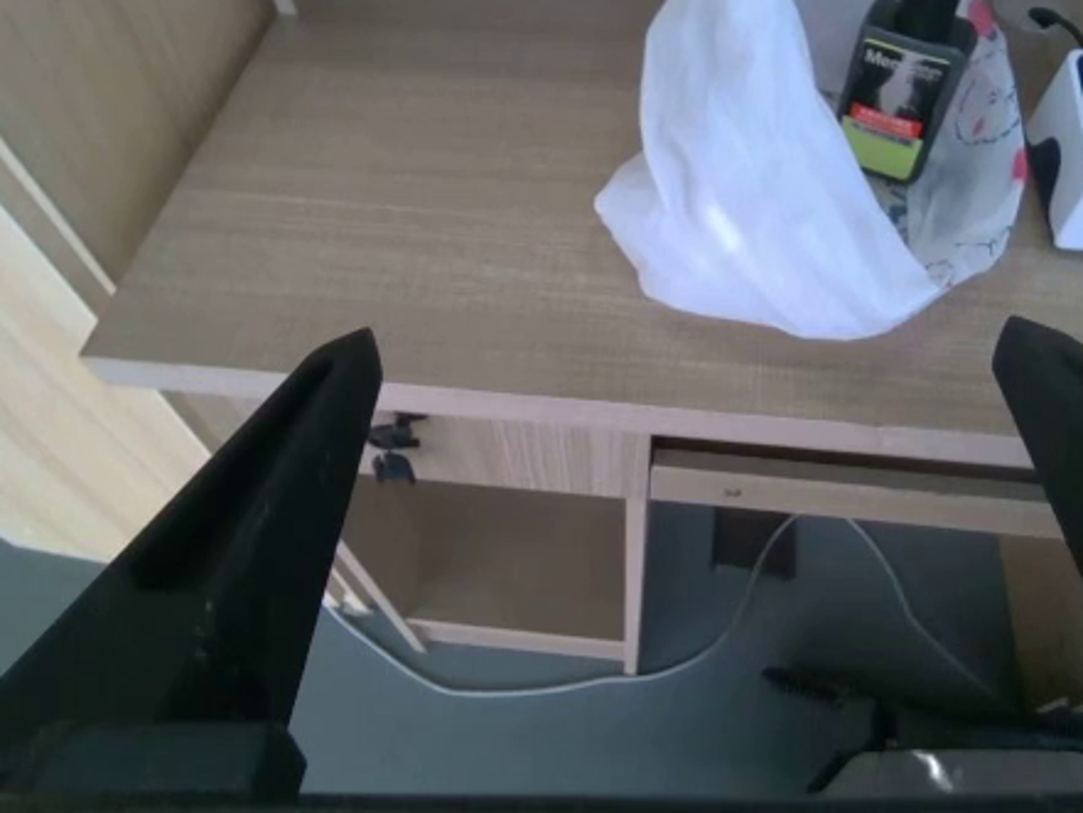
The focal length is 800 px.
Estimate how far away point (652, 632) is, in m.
1.028
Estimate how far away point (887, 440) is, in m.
0.421
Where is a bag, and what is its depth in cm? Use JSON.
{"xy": [760, 234], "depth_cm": 39.3}
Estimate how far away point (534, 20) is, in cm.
60.4
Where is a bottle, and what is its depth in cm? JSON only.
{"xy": [917, 38], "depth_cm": 42.4}
